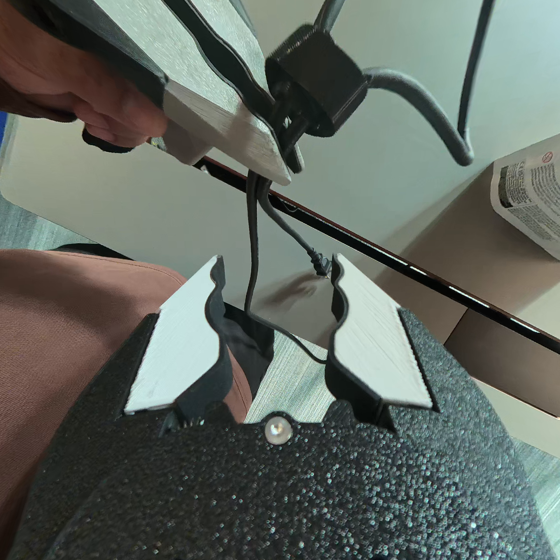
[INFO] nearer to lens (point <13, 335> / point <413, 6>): point <13, 335>
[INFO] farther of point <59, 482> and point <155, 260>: point <155, 260>
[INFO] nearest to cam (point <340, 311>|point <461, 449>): point <461, 449>
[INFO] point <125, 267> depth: 9.8 inches
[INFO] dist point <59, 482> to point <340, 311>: 3.8 inches
